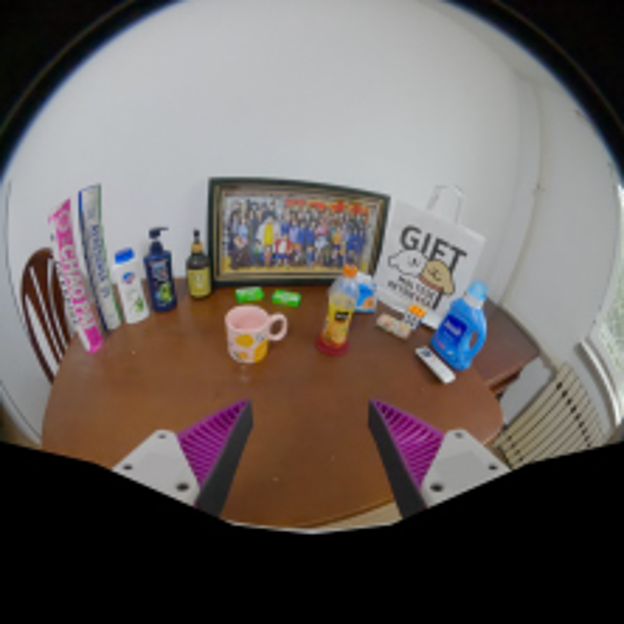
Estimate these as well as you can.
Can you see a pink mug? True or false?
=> true
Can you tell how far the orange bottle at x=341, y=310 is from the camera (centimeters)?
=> Around 52.9 cm.
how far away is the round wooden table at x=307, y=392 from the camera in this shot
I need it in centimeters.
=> The depth is 49.6 cm.
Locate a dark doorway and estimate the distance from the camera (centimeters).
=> This image doesn't seem to have a dark doorway in it.
